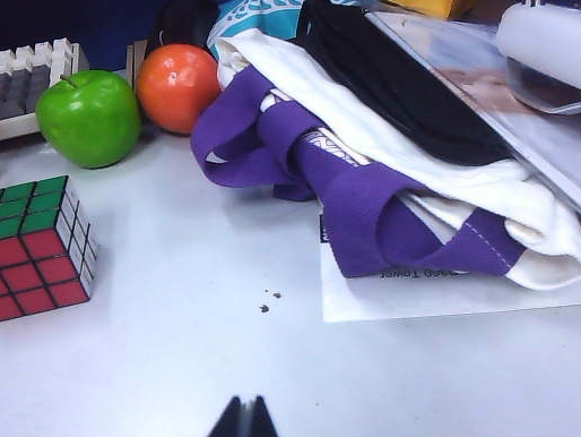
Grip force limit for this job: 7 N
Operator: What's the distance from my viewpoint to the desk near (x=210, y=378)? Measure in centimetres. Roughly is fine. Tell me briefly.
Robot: I'd say 26 cm.
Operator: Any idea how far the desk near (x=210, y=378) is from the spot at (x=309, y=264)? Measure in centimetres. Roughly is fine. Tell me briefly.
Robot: It comes to 9 cm.
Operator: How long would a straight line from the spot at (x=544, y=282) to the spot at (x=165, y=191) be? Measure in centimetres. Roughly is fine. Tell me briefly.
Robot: About 27 cm.
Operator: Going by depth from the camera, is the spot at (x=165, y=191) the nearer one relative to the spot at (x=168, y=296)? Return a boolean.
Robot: false
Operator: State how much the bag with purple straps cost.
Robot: Can't tell from the photo
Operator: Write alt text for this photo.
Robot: A white tabletop holds a puzzle cube, two round fruit-like objects and a folded white bag with purple straps.
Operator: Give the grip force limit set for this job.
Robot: 7 N
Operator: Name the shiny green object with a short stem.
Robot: A green apple
